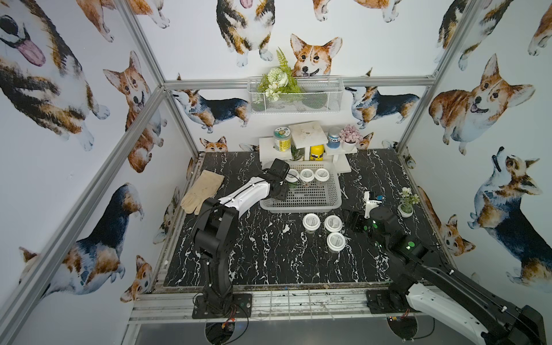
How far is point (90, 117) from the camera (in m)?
0.599
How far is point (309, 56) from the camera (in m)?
0.885
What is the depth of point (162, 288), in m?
0.809
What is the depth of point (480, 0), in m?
0.728
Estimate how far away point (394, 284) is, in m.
0.681
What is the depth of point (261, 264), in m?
0.843
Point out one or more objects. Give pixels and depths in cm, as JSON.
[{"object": "white plastic perforated basket", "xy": [314, 197], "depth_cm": 103.7}, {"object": "white wooden tiered shelf", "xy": [305, 135], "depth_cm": 98.7}, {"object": "pink flower pot", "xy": [350, 136], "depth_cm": 94.2}, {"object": "yellow sunflower seed can", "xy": [282, 135], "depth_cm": 96.4}, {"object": "small green plant pot", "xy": [297, 153], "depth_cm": 112.0}, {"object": "blue white small jar", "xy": [333, 141], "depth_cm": 99.4}]
